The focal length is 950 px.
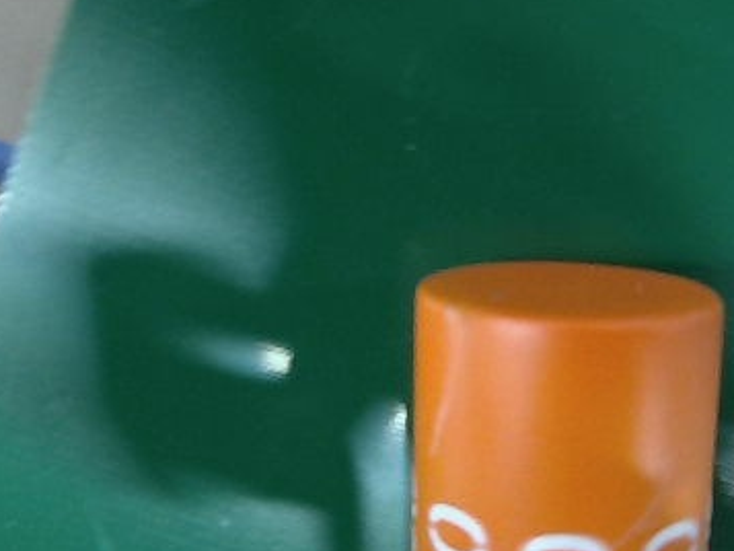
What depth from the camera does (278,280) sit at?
16.4cm

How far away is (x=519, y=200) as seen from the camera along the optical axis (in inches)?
6.26

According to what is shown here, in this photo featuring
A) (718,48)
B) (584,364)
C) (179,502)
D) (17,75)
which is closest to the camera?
(584,364)

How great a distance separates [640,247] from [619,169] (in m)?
0.014

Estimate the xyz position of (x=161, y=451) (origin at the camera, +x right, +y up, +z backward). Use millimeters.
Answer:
(-35, -30, -170)

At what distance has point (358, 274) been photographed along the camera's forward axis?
0.535 ft

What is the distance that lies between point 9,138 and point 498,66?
12.7 cm

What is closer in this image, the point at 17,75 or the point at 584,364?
the point at 584,364

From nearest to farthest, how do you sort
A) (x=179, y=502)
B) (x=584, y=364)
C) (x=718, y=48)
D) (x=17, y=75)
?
(x=584, y=364)
(x=718, y=48)
(x=179, y=502)
(x=17, y=75)

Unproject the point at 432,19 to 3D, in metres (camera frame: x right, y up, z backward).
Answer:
(0.011, 0.041, -0.154)

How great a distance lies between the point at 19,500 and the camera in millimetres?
173

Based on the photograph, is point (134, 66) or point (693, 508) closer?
point (693, 508)

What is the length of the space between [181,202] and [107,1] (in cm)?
3.3

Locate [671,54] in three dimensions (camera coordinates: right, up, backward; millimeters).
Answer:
(50, 37, -153)

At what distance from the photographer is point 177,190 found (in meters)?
0.161

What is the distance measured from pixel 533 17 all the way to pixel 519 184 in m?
0.027

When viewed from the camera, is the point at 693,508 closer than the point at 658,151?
Yes

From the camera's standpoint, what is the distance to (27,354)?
0.550ft

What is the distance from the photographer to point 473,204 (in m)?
0.160

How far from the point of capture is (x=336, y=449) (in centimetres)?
16.9

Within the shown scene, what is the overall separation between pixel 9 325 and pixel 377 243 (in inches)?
2.45

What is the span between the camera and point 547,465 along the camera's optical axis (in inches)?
4.96
